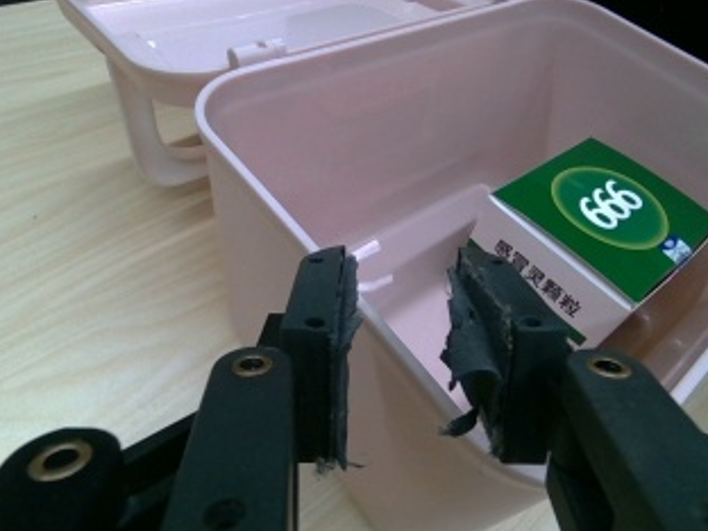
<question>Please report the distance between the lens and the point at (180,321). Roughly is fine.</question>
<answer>25 centimeters</answer>
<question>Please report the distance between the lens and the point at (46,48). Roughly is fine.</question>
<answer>38 centimeters</answer>
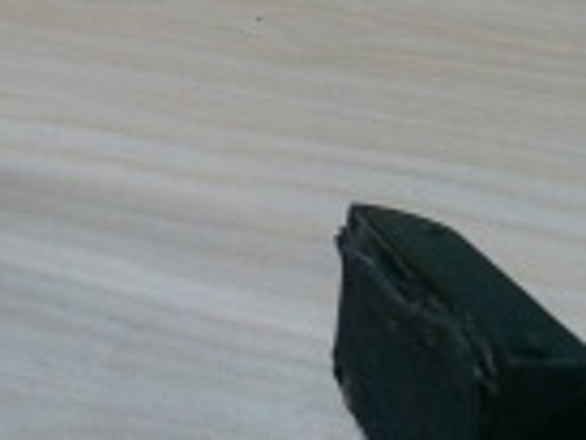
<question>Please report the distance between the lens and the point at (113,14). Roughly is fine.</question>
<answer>34 centimeters</answer>
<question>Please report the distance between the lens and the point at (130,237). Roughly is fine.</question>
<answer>28 centimeters</answer>
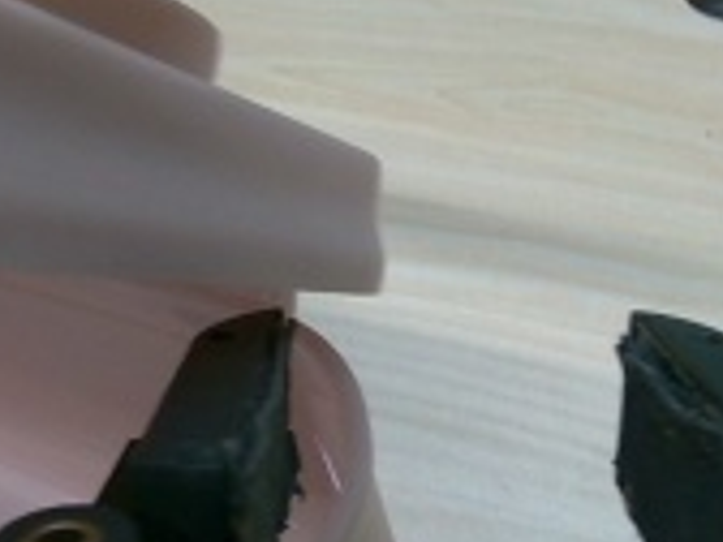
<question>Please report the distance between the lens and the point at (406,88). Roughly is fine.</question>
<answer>36 centimeters</answer>
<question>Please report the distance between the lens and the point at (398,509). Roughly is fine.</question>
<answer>25 centimeters</answer>
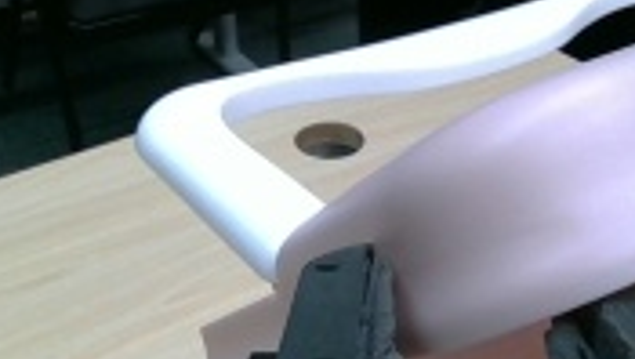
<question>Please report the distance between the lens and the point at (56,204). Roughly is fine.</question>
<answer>51 centimeters</answer>
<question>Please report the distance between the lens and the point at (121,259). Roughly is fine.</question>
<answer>47 centimeters</answer>
